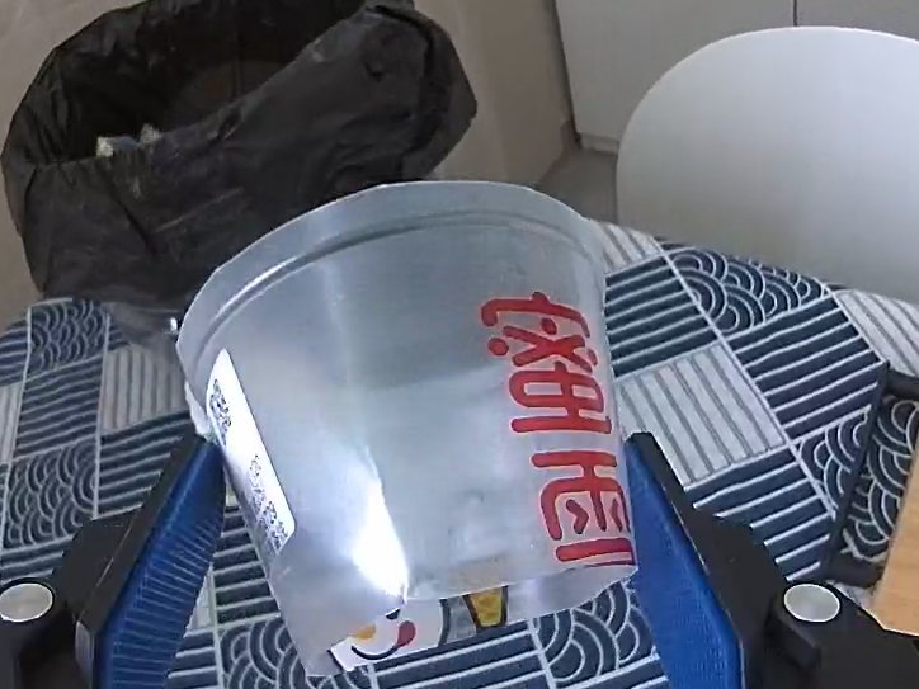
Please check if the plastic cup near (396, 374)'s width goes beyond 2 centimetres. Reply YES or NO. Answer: YES
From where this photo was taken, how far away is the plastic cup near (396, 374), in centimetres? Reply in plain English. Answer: It's roughly 10.0 centimetres from the lens.
